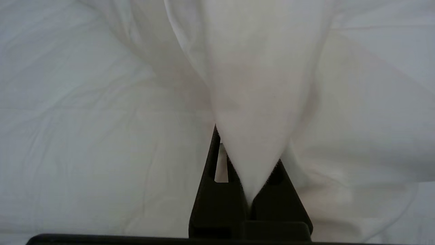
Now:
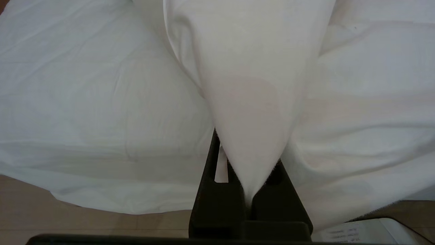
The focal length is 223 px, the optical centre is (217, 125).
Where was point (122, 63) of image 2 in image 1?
[41, 114]
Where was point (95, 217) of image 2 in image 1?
out of view
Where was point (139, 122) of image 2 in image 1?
[49, 200]
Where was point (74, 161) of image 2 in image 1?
out of view
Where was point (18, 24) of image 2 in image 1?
out of view
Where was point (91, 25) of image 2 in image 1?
[16, 57]
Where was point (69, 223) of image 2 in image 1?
out of view
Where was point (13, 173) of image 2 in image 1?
out of view
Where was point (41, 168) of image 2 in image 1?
out of view
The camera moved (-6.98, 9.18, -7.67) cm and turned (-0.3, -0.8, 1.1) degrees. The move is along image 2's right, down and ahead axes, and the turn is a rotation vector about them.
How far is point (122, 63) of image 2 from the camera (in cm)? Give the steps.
Same point in image 1: (41, 114)
Lens distortion: small
With the camera's turn undone = (41, 114) rotated by (0.3, 0.8, -1.1) degrees = (46, 116)
Shift in x = 46 - 122 = -76 px
Pixels from centre = 46 - 217 = -171 px
Depth = (focal length * move right - pixels from centre * move ahead) / shift = (223 * (-6.98) - (-171) * (-7.67)) / (-76) = (-1556.54 - 1311.57) / (-76) = -2868.11 / (-76) = 37.7 cm
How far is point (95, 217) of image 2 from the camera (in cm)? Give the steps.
Same point in image 1: out of view, so can't triangulate
Depth by eye ≈ 82.4 cm
